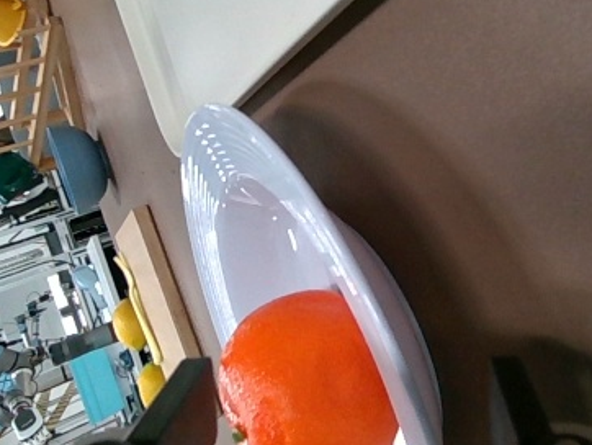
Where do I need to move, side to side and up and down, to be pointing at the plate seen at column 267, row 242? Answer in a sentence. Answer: Before approaching the plate seen at column 267, row 242, the arm must first move 4.5 cm left and 0.3 cm up.
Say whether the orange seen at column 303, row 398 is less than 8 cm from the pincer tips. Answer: yes
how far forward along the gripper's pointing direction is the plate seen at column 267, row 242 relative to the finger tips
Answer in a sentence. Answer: Along the gripper's pointing direction, the plate seen at column 267, row 242 lies ahead of the fingertips by 12.4 cm.
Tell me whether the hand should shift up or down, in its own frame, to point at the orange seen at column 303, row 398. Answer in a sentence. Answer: For pointing at the orange seen at column 303, row 398, the required vertical shift in the gripper frame is down.
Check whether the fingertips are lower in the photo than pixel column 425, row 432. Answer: No.
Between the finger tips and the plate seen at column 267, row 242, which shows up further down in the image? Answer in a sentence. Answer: In the image, the finger tips appear further down.
